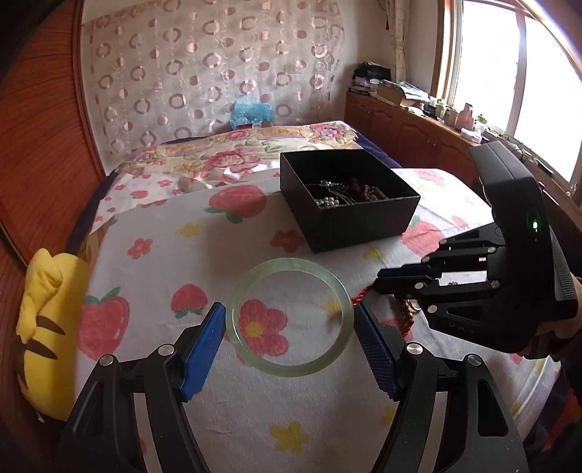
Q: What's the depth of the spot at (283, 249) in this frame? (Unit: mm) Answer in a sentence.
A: It's roughly 226 mm from the lens.
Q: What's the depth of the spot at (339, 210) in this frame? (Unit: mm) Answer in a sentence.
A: It's roughly 187 mm from the lens.
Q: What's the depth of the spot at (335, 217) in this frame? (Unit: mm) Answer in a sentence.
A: It's roughly 193 mm from the lens.
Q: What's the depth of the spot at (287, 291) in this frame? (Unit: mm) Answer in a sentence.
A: It's roughly 192 mm from the lens.
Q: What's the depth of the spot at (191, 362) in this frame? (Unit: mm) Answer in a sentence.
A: It's roughly 68 mm from the lens.
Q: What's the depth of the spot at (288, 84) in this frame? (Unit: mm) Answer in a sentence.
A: It's roughly 1591 mm from the lens.
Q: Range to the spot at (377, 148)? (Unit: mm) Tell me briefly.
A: Looks like 1134 mm.
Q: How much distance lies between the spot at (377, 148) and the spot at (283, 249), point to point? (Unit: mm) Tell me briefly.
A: 1187 mm
